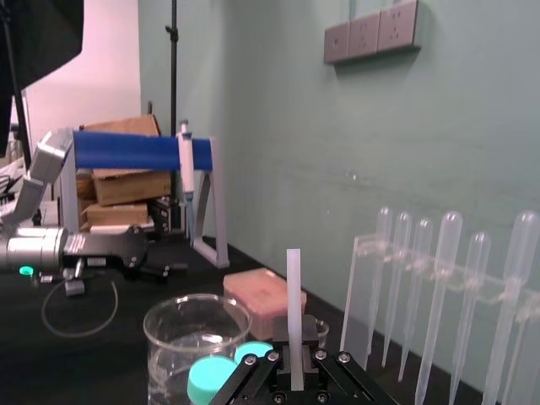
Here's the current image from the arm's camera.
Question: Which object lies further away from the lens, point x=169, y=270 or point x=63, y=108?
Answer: Point x=63, y=108.

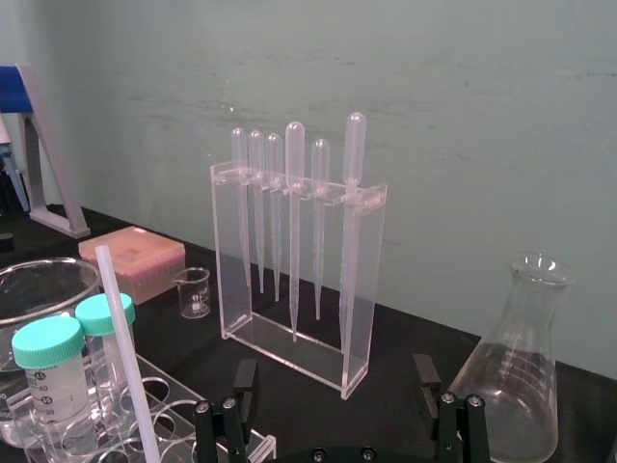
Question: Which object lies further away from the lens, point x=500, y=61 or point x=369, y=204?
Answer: Point x=500, y=61.

